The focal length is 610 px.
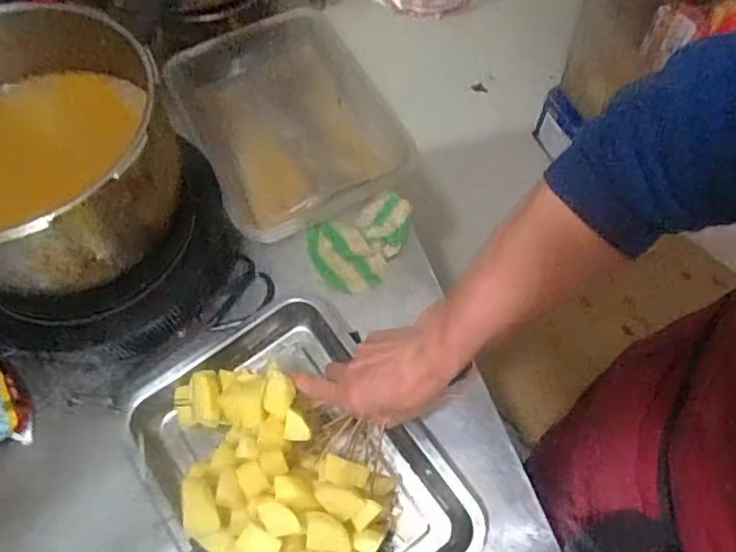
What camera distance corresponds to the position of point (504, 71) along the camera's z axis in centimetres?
225.7

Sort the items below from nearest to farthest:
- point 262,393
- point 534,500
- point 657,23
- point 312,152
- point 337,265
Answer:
point 262,393 → point 534,500 → point 337,265 → point 312,152 → point 657,23

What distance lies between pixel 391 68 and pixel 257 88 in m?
1.515

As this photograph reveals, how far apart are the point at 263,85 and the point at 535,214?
654 millimetres

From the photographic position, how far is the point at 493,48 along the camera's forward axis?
2.281m

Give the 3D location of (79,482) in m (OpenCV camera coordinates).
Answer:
(-0.339, 0.242, 0.737)

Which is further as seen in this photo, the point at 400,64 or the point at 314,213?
the point at 400,64

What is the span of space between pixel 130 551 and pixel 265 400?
0.795ft

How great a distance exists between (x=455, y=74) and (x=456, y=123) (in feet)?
0.604

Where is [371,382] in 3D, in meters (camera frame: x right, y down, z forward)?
(0.004, 0.100, 0.577)

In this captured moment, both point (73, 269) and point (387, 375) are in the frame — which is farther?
point (73, 269)

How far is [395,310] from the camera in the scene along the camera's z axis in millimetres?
822

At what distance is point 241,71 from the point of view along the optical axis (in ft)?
3.200

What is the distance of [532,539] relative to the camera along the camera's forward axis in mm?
687

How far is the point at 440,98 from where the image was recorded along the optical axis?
2.322 m

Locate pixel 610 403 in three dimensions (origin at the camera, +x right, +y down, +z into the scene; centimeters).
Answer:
(23.4, 12.3, 58.2)

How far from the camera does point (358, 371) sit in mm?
596

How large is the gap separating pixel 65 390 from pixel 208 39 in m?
0.561

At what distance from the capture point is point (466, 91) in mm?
2282

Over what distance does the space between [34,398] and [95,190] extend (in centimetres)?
34.8

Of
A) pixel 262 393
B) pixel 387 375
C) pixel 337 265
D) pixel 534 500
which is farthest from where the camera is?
pixel 337 265

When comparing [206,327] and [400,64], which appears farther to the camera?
[400,64]

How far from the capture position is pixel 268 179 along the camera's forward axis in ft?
2.971
